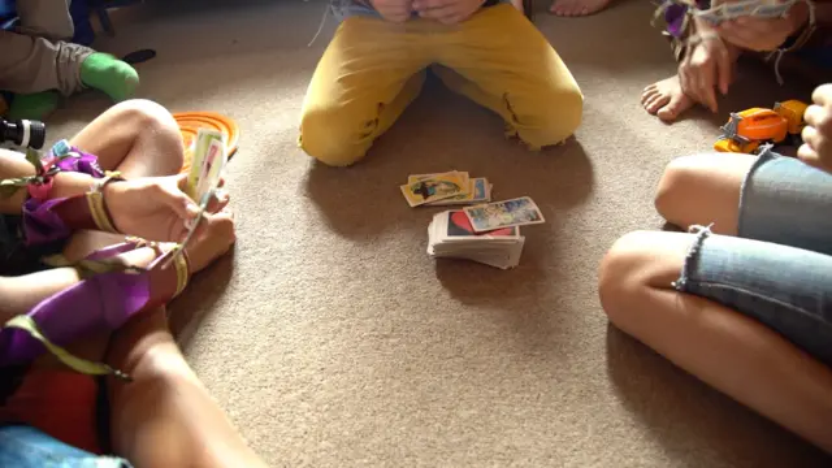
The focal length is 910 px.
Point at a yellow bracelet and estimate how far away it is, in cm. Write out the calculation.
Pixel: (99, 203)
Edges: (100, 229), (107, 172)
Apparent span = √((107 - 100)² + (229 - 172)²) = 57 px
Actual span ≈ 5.8 cm
Distance = focal length × actual span / apparent span = 910 × 5.8 / 57 = 92.6 cm
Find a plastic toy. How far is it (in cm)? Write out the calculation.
Pixel: (762, 128)
Edges: (714, 143), (805, 111)
Apparent span = √((805 - 714)² + (143 - 111)²) = 96 px
Actual span ≈ 11.7 cm
Distance = focal length × actual span / apparent span = 910 × 11.7 / 96 = 110.9 cm
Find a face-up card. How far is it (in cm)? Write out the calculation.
Pixel: (505, 215)
Edges: (468, 217), (540, 211)
Apparent span = √((540 - 468)² + (217 - 211)²) = 72 px
Actual span ≈ 8.3 cm
Distance = focal length × actual span / apparent span = 910 × 8.3 / 72 = 104.9 cm
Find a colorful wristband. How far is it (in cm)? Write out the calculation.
Pixel: (66, 216)
Edges: (24, 226), (105, 206)
Apparent span = √((105 - 24)² + (226 - 206)²) = 83 px
Actual span ≈ 8.6 cm
Distance = focal length × actual span / apparent span = 910 × 8.6 / 83 = 94.3 cm
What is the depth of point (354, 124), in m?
1.161
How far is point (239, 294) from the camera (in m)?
1.012
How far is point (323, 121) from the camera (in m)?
1.154
